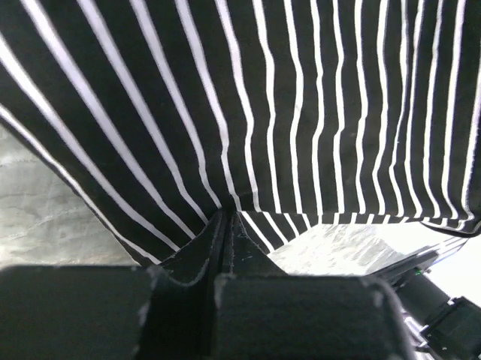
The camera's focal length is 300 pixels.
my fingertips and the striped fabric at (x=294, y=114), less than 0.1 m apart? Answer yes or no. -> yes
